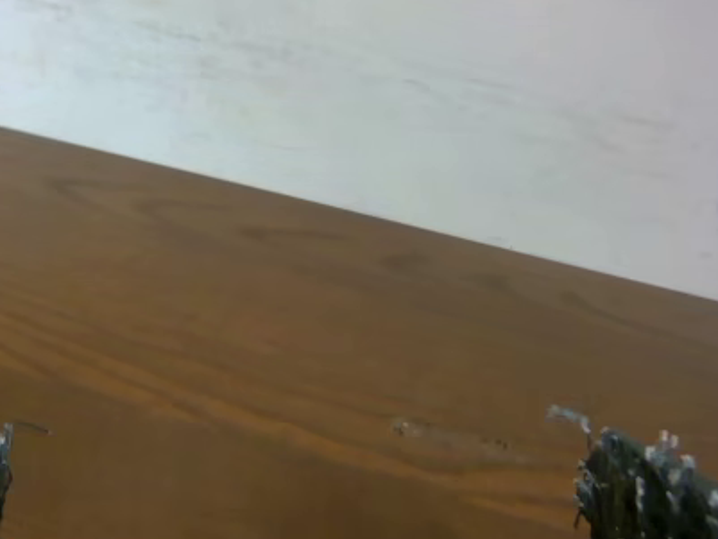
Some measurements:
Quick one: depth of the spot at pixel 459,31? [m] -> 0.544 m
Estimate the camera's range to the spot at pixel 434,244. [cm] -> 60.5 cm
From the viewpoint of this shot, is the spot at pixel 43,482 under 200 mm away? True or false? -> false
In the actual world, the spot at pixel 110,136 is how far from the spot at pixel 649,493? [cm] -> 64.9 cm
